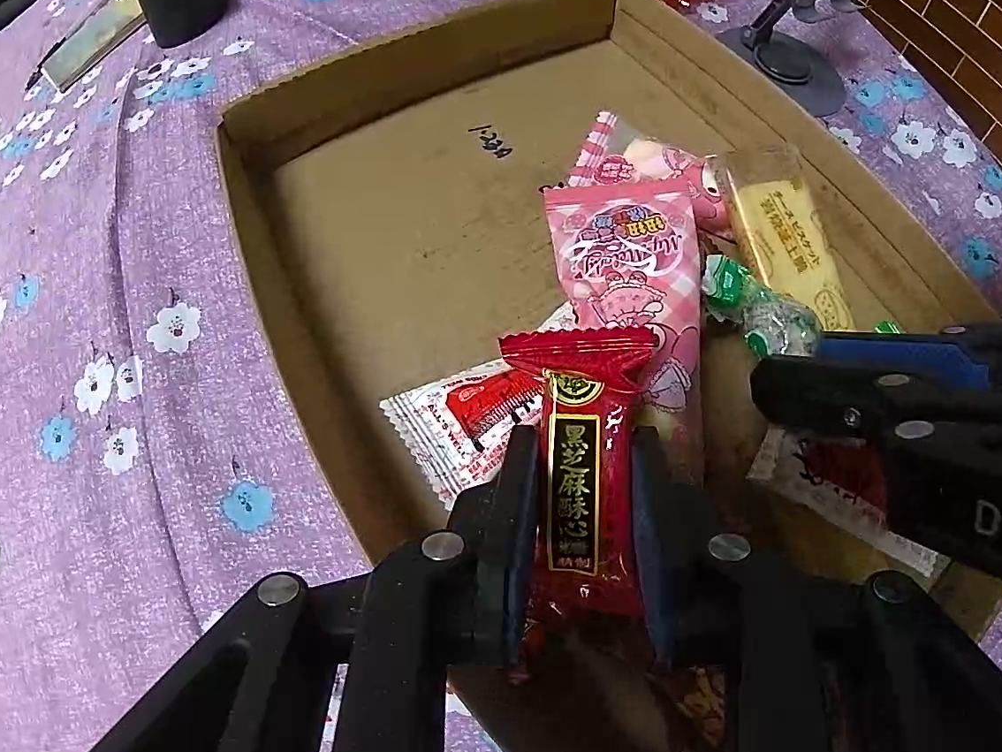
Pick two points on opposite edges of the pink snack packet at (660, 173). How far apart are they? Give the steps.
Real size ≈ 5.6 cm
Endpoints: (581, 146), (721, 194)
Size in the image = √((721 - 581)² + (194 - 146)²) = 148 px
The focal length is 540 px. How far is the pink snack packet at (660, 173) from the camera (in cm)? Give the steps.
Depth = focal length × real size / size in the image = 540 × 5.6 / 148 = 20.4 cm
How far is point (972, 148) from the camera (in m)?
0.24
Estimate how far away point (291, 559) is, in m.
0.14
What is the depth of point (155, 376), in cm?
15.8
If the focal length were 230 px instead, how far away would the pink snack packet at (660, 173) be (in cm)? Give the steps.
Depth = focal length × real size / size in the image = 230 × 5.6 / 148 = 8.7 cm
